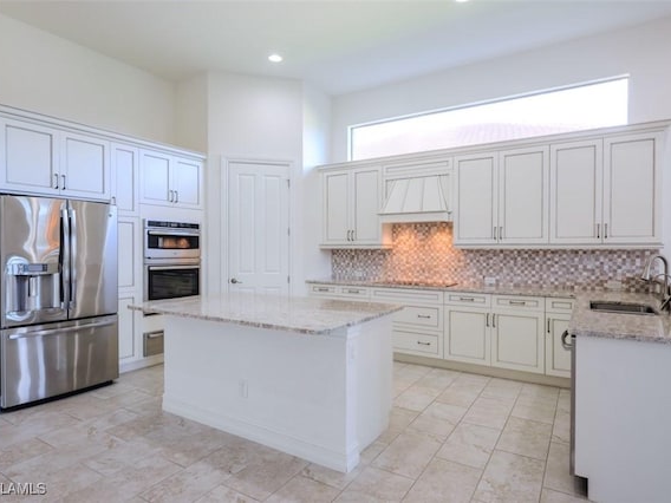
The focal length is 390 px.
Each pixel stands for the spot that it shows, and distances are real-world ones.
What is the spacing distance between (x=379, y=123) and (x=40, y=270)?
4.10 meters

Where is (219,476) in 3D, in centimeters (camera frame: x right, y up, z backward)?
(-65, -127, -223)

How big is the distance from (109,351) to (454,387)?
3242 mm

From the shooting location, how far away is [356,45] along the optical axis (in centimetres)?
415

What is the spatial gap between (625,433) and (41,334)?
13.3ft

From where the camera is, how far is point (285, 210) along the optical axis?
505 cm

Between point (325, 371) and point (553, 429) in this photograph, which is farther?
point (553, 429)

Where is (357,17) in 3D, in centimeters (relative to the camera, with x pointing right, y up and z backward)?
(20, 217, -364)

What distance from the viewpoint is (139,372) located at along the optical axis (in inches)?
162

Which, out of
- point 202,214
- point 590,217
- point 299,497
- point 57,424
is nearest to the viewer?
point 299,497

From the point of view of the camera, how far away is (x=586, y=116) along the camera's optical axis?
3992mm

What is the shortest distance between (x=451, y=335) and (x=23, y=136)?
4.26 m

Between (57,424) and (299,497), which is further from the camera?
(57,424)

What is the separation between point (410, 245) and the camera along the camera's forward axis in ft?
16.2

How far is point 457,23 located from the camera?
368cm

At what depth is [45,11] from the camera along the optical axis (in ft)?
11.9

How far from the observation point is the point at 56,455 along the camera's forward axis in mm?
2466

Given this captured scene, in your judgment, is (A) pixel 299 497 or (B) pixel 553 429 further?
(B) pixel 553 429

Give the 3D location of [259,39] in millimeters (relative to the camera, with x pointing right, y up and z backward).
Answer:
(-781, 2178, -4062)

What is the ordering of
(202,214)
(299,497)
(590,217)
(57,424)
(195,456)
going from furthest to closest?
1. (202,214)
2. (590,217)
3. (57,424)
4. (195,456)
5. (299,497)

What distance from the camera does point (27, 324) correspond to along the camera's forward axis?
3.19 m

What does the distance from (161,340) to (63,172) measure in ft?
6.31

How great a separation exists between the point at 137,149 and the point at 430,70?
3430 mm
